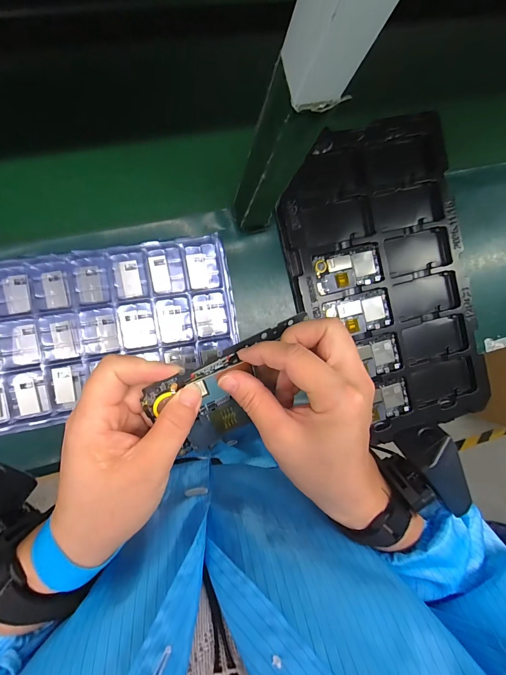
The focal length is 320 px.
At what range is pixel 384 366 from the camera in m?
0.600

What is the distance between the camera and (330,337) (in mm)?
195

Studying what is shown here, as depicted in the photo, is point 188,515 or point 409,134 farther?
point 409,134

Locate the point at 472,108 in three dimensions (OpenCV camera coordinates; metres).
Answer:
(0.499, -0.522, 0.730)

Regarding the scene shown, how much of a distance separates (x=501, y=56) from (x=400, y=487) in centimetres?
95.5

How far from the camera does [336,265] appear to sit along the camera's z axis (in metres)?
0.572

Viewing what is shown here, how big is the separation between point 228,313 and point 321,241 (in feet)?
0.797

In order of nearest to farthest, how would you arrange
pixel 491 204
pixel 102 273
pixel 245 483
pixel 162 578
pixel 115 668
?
pixel 115 668
pixel 162 578
pixel 245 483
pixel 102 273
pixel 491 204

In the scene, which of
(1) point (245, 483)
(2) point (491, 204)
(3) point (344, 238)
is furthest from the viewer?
(2) point (491, 204)

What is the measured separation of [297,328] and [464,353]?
581 millimetres

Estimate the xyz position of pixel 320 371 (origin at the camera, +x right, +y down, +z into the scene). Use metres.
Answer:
(0.037, 0.019, 0.178)

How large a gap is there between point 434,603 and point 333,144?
0.608 meters

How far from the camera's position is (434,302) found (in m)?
0.629

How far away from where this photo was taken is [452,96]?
72.1 cm

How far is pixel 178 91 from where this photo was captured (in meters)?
0.613

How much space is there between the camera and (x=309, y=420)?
182 mm

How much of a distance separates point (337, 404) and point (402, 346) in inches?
19.28

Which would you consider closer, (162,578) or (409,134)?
(162,578)

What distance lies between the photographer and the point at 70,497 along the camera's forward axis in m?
0.174

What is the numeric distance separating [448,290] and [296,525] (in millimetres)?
572

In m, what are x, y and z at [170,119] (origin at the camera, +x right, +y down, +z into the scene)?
(-0.165, -0.436, 0.640)

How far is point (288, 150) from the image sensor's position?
0.311 metres
